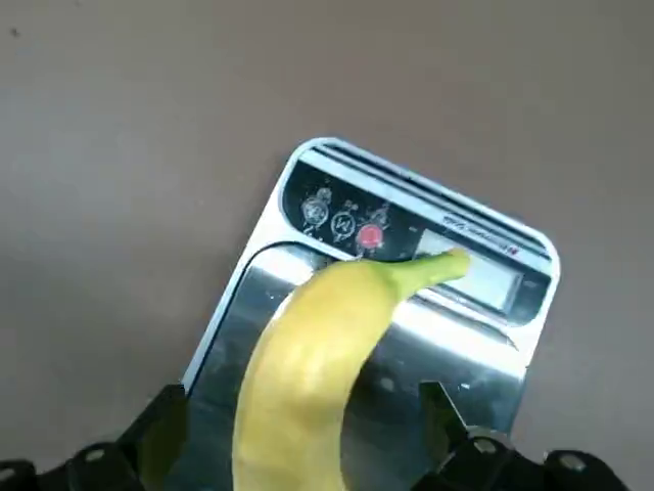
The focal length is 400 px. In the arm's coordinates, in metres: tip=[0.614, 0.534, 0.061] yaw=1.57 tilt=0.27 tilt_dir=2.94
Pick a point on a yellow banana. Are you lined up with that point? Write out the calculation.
Yellow banana: at (318, 359)
Going straight down, the gripper lands at: (306, 385)
Error right in the image: about 0.004 m
Error up in the image: about 0.013 m
Image right, in the arm's axes = (cos(yaw), sin(yaw)) = (cos(1.57), sin(1.57)) = (0.001, 1.000)
Image up, in the arm's axes = (-sin(yaw), cos(yaw)) = (-1.000, 0.001)
Move = error right * image right + error up * image up = 0.004 * (0.001, 1.000) + 0.013 * (-1.000, 0.001) = (-0.013, 0.004) m
Goal = tip + move = (0.614, 0.534) + (-0.013, 0.004) = (0.601, 0.538) m
Length of the move = sqrt((-0.013)^2 + 0.004^2) = 0.014 m
Lined up (within 0.02 m)? 0.014 < 0.02, so yes
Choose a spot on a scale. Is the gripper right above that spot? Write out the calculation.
Scale: at (429, 246)
Going straight down, the gripper lands at: (306, 385)
Error right in the image: about 0.061 m
Error up in the image: about 0.061 m
Image right, in the arm's axes = (cos(yaw), sin(yaw)) = (cos(1.57), sin(1.57)) = (0.001, 1.000)
Image up, in the arm's axes = (-sin(yaw), cos(yaw)) = (-1.000, 0.001)
Move = error right * image right + error up * image up = 0.061 * (0.001, 1.000) + 0.061 * (-1.000, 0.001) = (-0.061, 0.061) m
Goal = tip + move = (0.614, 0.534) + (-0.061, 0.061) = (0.553, 0.595) m
Length of the move = sqrt((-0.061)^2 + 0.061^2) = 0.086 m
Lined up (within 0.02 m)? 0.086 >= 0.02, so no
